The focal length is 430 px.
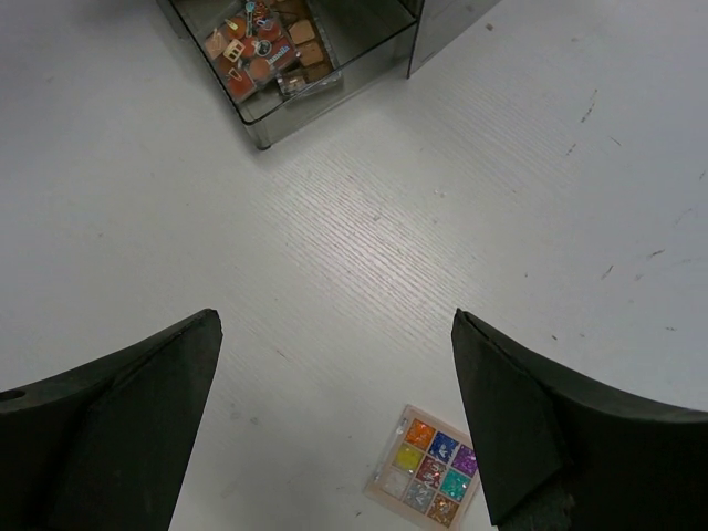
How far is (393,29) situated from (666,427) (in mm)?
376

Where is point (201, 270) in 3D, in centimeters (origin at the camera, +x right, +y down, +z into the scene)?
(-11.9, -0.1, 33.8)

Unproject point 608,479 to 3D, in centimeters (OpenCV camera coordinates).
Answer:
(3.6, 2.9, 6.1)

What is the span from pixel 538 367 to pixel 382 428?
24.6 cm

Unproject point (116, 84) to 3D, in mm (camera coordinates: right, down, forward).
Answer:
(-200, -158, 361)

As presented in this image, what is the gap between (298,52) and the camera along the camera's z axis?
0.340 meters

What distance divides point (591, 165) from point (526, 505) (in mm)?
339

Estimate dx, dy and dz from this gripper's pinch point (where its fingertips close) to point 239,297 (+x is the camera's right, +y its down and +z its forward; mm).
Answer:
(-82, 3, 185)

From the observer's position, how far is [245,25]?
34.7 centimetres

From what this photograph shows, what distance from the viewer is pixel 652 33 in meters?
0.373

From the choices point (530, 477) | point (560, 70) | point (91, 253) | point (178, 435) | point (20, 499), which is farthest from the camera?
point (560, 70)

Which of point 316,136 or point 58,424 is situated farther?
point 316,136

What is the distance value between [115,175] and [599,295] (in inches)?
15.68

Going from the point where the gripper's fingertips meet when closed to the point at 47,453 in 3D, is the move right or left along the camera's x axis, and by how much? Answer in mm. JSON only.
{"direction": "left", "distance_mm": 41}

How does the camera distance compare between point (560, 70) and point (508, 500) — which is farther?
point (560, 70)

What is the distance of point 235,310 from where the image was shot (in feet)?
1.093

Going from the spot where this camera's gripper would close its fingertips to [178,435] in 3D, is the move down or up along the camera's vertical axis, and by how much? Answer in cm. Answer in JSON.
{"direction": "down", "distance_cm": 2.7}

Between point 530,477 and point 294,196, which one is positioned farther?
point 294,196

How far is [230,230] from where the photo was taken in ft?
1.125

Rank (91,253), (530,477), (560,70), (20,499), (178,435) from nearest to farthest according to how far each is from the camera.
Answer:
1. (20,499)
2. (530,477)
3. (178,435)
4. (91,253)
5. (560,70)

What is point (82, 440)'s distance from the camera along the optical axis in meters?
0.074

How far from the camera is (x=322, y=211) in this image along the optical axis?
346 mm

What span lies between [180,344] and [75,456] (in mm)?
45

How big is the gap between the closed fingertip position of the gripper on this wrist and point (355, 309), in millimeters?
185

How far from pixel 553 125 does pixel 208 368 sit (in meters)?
0.343

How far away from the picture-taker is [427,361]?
1.078 feet

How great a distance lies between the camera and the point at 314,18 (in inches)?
14.06
